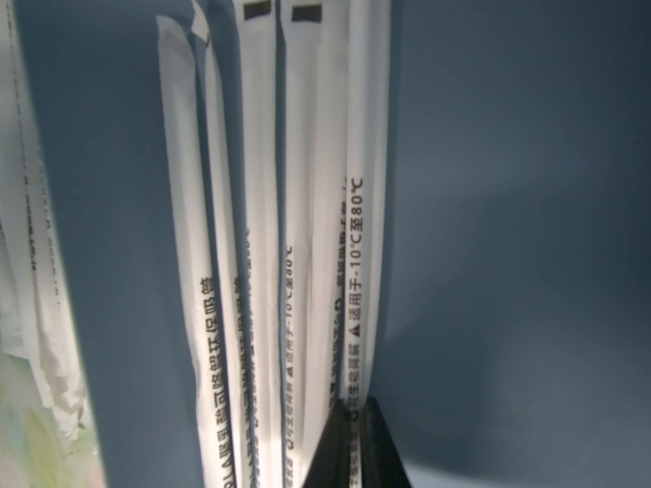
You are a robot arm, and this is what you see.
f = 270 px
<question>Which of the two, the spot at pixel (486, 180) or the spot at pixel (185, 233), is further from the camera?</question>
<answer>spot at pixel (185, 233)</answer>
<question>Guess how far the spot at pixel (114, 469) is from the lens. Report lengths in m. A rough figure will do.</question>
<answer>0.09</answer>
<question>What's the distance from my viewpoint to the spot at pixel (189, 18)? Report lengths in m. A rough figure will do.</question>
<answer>0.09</answer>
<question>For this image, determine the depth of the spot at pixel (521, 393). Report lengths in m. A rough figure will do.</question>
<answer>0.08</answer>
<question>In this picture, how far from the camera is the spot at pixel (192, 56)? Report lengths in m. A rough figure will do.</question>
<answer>0.10</answer>
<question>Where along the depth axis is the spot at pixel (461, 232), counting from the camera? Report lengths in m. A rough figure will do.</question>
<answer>0.08</answer>
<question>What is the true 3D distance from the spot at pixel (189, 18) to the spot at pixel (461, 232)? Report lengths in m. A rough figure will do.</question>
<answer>0.11</answer>
